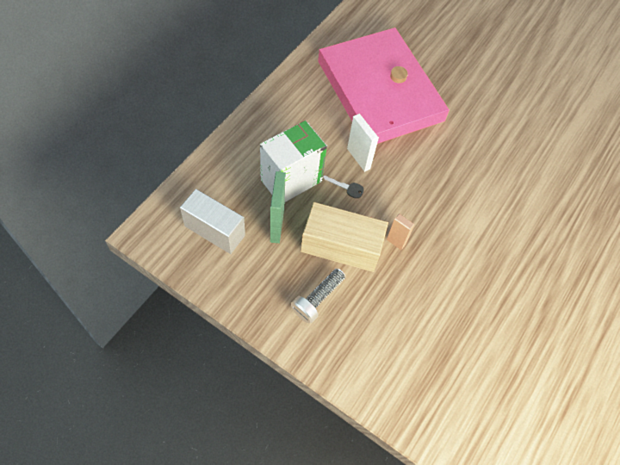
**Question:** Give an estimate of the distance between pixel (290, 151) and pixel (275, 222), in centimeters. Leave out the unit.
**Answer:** 8.0

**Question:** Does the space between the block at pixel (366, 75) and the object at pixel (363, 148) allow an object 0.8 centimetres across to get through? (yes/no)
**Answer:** yes

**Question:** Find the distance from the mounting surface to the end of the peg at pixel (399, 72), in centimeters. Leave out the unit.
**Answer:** 0.8

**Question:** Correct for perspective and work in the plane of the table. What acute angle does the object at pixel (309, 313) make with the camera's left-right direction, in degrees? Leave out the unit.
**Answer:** 48

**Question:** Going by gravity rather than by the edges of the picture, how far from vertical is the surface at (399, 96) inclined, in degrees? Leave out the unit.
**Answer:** 90

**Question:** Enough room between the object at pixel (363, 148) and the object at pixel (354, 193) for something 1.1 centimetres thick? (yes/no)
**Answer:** yes

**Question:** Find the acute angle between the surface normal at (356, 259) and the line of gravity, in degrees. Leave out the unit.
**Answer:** 90

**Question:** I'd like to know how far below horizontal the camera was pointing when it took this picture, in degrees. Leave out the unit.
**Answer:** 62

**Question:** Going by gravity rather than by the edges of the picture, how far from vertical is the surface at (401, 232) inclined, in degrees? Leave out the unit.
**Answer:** 0

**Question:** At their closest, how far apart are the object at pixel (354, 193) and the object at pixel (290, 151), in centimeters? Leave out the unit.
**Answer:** 0.4

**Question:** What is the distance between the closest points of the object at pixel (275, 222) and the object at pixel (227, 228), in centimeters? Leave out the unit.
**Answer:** 2.9

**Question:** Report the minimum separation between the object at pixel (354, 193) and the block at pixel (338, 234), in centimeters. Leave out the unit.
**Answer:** 4.5

